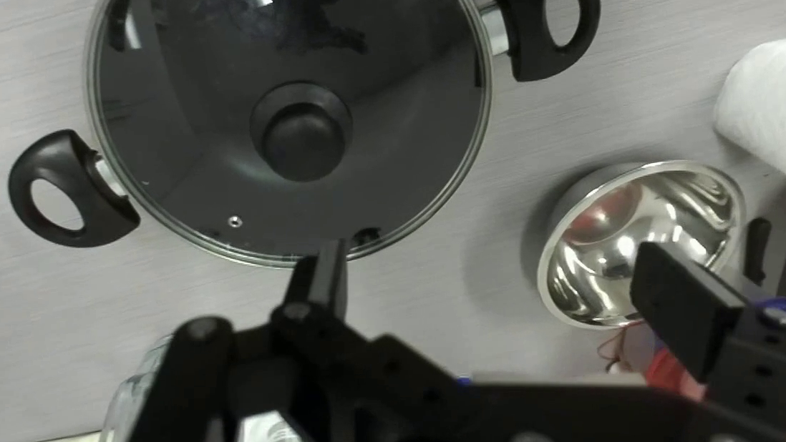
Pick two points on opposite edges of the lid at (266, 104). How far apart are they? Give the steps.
Real span: about 25.2 cm
Edges: (86, 104), (490, 104)
Span in the image = 490 - 86 = 404 px
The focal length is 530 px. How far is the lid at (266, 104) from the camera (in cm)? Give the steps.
Depth = focal length * real span / span in the image = 530 * 25.2 / 404 = 33.1 cm
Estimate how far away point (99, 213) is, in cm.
36.2
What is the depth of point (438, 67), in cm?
33.2
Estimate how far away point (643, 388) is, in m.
0.10
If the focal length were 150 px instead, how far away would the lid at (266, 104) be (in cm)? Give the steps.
Depth = focal length * real span / span in the image = 150 * 25.2 / 404 = 9.4 cm
